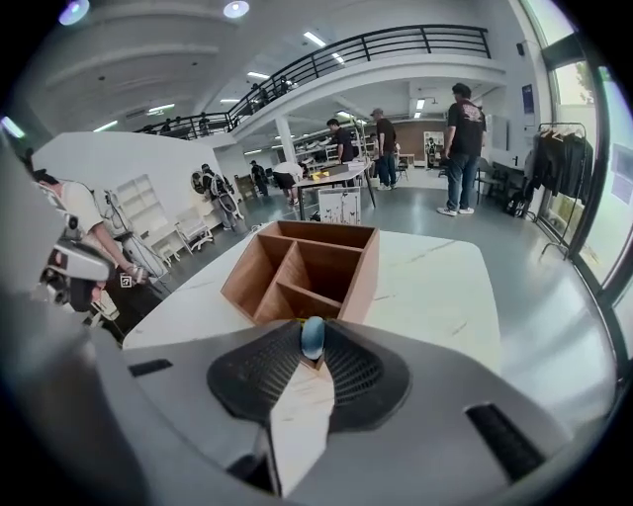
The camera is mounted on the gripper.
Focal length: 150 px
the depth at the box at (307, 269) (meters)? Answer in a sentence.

The camera's distance to the box at (307, 269) comes out to 0.22 m.

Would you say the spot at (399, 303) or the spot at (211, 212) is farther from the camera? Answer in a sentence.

Given the spot at (399, 303) and the spot at (211, 212), the farther one from the lens is the spot at (211, 212).

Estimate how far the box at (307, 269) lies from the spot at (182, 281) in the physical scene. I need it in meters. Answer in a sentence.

The Euclidean distance from the spot at (182, 281) to the box at (307, 269) measures 2.70 m.

